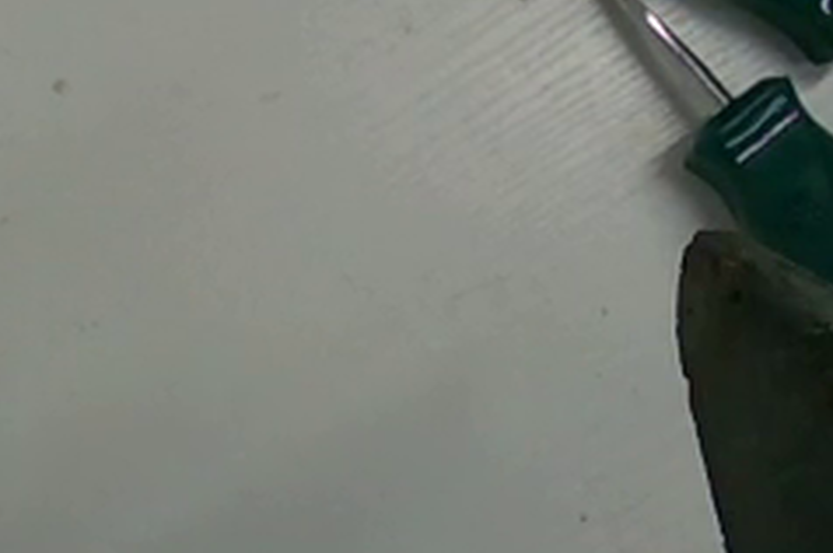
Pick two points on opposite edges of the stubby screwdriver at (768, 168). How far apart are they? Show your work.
Actual size ≈ 2.3 cm
Edge pixels: (732, 210), (811, 121)
Size in pixels = √((811 - 732)² + (210 - 121)²) = 119 px
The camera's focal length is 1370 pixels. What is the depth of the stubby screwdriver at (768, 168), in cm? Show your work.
Distance from the camera = focal length · actual size / size in pixels = 1370 · 2.3 / 119 = 26.5 cm
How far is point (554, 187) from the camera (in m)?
0.285
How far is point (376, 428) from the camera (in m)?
0.281
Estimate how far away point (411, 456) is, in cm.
28.0
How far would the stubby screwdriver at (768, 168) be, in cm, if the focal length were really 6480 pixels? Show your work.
Distance from the camera = focal length · actual size / size in pixels = 6480 · 2.3 / 119 = 125.2 cm
